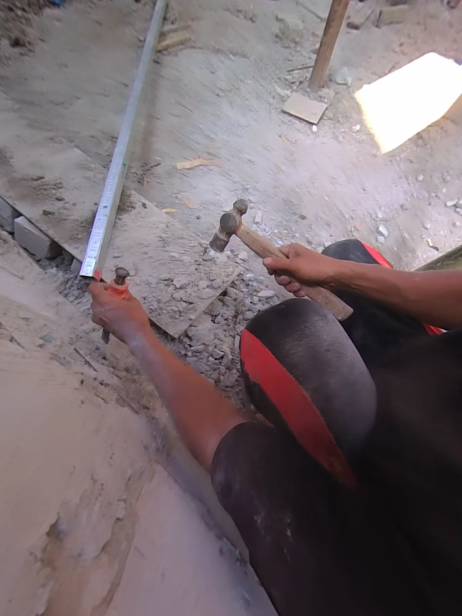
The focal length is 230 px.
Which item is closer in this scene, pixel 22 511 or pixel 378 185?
pixel 22 511

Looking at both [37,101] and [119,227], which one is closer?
[119,227]

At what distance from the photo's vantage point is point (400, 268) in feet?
2.70

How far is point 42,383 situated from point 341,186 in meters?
1.09

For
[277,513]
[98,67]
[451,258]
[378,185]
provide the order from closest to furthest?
[277,513] < [451,258] < [378,185] < [98,67]

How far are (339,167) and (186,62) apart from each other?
2.966ft

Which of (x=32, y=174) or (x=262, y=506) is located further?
(x=32, y=174)

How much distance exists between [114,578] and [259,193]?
974 mm

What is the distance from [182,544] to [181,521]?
0.093 ft

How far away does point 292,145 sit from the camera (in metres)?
0.95

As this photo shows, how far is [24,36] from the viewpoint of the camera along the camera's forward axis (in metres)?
1.09

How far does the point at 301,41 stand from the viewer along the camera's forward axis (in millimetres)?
1200

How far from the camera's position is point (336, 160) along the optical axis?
0.93 meters

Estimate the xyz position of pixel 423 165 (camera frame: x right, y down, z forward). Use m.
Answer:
(0.828, -0.612, 0.974)

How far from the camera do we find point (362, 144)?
964 mm

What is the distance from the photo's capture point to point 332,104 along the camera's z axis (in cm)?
101.9

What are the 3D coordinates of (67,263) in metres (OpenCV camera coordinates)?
(-0.521, -0.143, 0.722)

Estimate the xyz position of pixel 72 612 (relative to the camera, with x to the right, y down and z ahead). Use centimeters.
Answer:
(-7.1, 13.6, 10.1)

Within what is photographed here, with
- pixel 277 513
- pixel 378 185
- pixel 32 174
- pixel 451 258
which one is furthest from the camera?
pixel 378 185

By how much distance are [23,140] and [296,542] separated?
1181mm

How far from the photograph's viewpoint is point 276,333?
0.769 feet

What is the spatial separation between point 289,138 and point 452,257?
77.8cm

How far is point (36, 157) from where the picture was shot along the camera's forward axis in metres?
0.72
